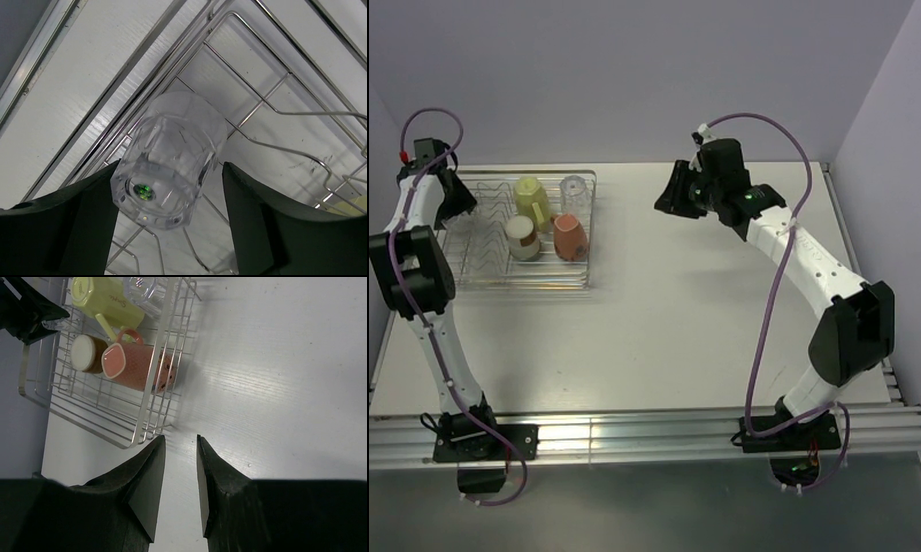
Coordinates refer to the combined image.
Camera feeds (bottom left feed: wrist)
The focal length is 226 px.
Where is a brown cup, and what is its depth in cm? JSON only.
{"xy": [89, 352], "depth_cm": 38.9}
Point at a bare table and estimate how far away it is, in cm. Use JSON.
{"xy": [275, 392], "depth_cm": 33.5}
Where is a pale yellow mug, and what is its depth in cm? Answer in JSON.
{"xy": [106, 303], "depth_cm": 36.8}
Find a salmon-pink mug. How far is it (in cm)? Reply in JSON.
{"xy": [138, 368], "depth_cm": 33.5}
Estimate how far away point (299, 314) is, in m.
0.317
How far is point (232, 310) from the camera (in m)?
0.370
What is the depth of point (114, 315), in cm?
39.2
